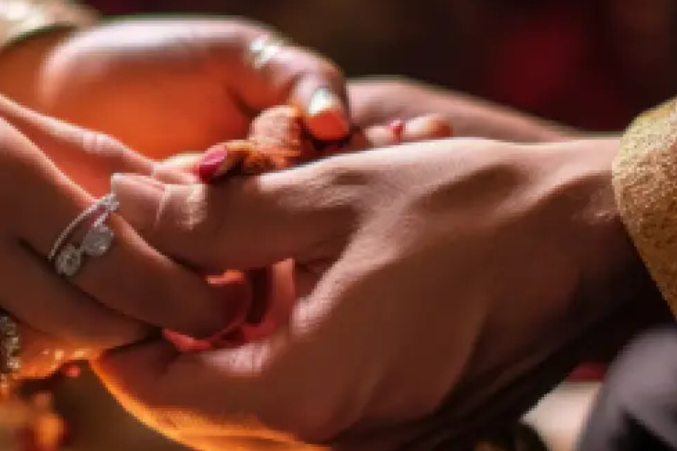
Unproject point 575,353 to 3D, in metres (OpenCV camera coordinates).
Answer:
(0.09, 0.05, 0.83)

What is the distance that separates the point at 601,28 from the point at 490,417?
2398 millimetres

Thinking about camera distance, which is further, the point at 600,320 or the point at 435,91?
the point at 435,91

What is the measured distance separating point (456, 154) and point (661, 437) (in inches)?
6.7

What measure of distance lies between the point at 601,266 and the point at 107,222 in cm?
19

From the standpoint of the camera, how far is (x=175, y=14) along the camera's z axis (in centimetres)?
302

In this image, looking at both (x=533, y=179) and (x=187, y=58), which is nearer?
(x=533, y=179)

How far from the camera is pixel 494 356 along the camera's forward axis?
80 cm

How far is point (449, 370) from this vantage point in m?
0.79

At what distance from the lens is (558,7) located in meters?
3.17

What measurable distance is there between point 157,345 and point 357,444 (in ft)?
0.30

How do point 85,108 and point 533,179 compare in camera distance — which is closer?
point 533,179

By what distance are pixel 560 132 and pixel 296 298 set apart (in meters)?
0.24

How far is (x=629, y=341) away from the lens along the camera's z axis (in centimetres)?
93

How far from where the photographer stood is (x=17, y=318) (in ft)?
2.60

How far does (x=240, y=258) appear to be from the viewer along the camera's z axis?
31.7 inches

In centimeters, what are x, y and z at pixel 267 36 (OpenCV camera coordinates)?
(-3, -9, 96)

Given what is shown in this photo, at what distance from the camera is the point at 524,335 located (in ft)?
2.61

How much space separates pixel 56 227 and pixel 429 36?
2291 mm

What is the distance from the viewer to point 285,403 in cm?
78

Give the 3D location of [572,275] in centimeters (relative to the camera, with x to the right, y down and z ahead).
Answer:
(9, 2, 80)
